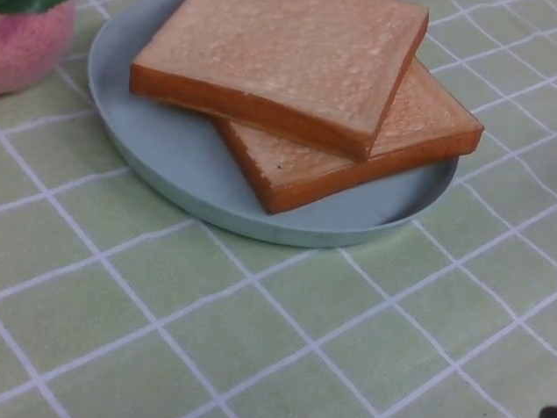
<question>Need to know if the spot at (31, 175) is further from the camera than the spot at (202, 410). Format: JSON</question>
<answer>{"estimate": true}</answer>
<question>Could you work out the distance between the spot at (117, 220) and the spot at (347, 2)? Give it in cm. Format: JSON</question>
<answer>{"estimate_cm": 17.5}</answer>
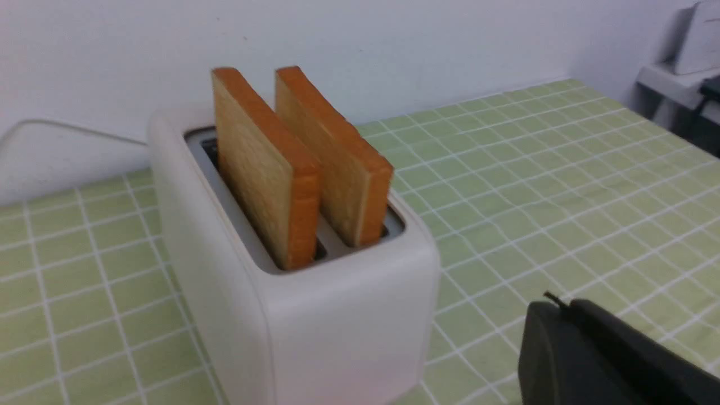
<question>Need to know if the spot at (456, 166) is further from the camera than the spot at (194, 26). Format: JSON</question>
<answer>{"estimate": true}</answer>
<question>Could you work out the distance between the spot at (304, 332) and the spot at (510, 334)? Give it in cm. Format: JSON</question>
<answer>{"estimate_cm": 25.3}</answer>
